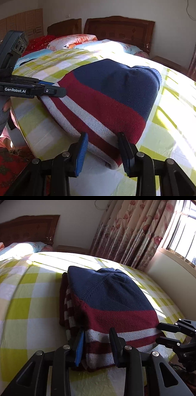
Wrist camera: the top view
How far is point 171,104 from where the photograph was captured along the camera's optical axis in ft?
0.676

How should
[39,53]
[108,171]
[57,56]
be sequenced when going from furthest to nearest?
[39,53] > [57,56] > [108,171]

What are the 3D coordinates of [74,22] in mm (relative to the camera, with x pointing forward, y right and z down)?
(1913, -567, -1784)

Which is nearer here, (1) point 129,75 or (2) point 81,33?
(1) point 129,75

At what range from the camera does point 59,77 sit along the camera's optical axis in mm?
311

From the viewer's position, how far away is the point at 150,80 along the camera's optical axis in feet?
0.625

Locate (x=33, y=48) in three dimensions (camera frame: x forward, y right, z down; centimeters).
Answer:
(163.7, -131.3, -102.0)

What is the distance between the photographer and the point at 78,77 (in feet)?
0.749

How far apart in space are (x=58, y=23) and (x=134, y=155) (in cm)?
318.0

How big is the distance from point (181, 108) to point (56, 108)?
0.281 m

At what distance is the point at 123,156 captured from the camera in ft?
0.258

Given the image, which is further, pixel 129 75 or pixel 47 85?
pixel 129 75

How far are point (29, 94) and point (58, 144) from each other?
95 mm

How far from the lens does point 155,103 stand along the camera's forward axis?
0.211m

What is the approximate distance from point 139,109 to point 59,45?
1324 mm

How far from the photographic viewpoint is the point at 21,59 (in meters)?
0.934

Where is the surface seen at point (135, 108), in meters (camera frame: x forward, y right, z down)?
(0.150, 0.057, 0.015)

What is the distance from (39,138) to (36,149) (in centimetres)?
2.2

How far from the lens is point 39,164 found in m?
0.059

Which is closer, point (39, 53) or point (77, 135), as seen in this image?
point (77, 135)

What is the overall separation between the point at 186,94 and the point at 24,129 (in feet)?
1.478

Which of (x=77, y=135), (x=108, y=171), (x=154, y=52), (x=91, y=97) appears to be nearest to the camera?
(x=108, y=171)

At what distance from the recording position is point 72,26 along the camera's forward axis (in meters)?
1.972
